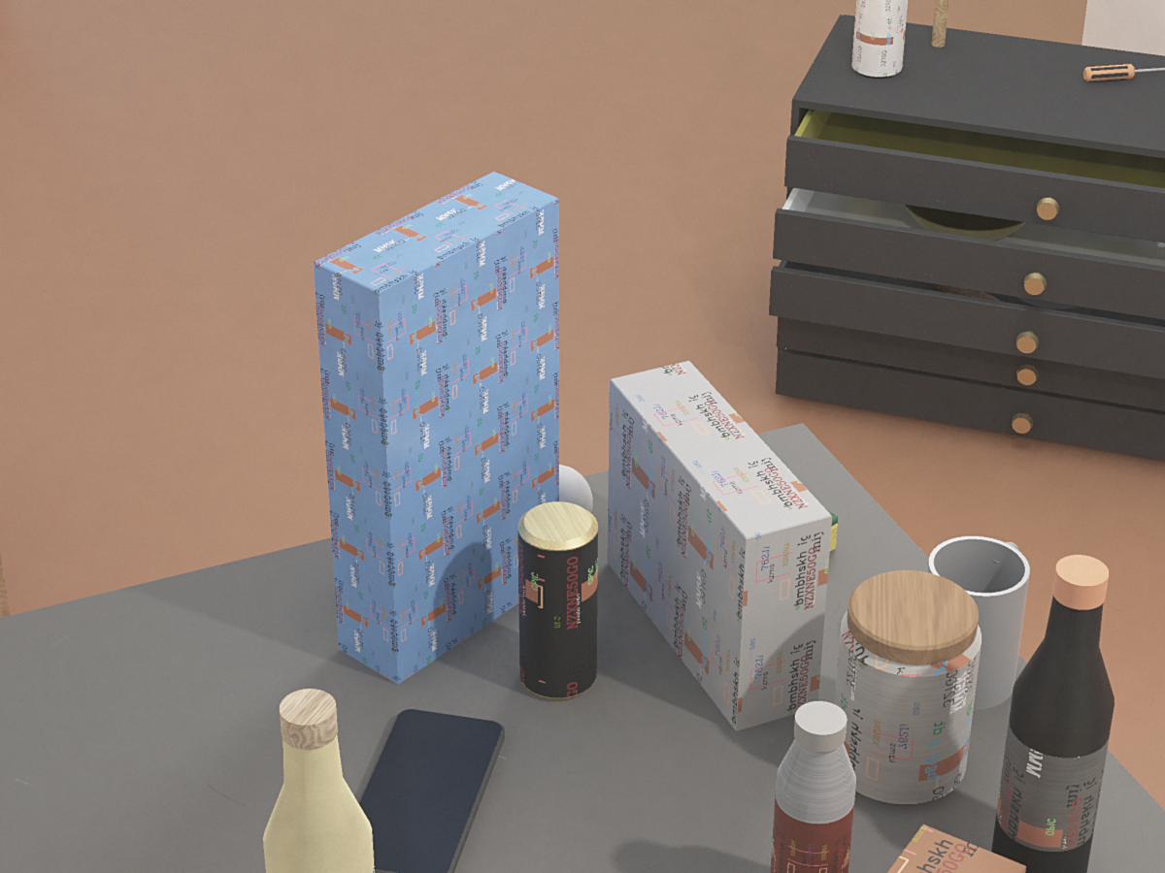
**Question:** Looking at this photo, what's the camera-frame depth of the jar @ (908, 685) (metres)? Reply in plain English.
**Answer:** Roughly 1.48 meters.

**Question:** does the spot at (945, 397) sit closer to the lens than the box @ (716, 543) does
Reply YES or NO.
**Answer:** NO.

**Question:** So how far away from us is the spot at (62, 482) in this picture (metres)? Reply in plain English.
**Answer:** 3.09 meters or so.

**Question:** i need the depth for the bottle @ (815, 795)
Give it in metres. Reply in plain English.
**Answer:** Depth: 1.39 meters.

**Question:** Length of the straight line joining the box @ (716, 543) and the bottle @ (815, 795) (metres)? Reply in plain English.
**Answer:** roughly 0.23 meters

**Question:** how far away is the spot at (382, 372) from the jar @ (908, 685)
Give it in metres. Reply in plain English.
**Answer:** About 0.38 meters apart.

